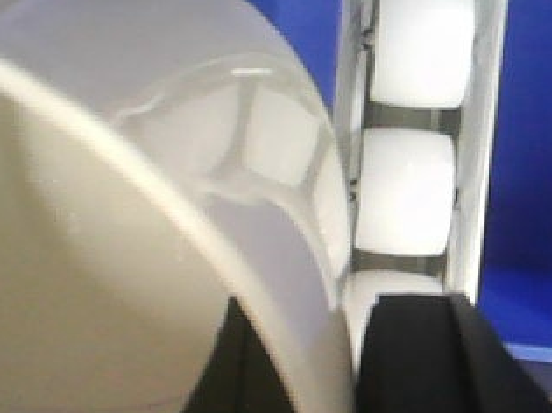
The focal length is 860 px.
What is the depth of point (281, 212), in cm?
9.9
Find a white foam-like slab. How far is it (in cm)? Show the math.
Location: (426, 13)
Endpoints: (376, 39), (472, 47)
Size in the image = √((472 − 376)² + (47 − 39)²) = 96 px
True size ≈ 2.3 cm
Distance = focal length × true size ÷ size in the image = 860 × 2.3 ÷ 96 = 20.6 cm
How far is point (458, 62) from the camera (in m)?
0.209
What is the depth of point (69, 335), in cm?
16.6
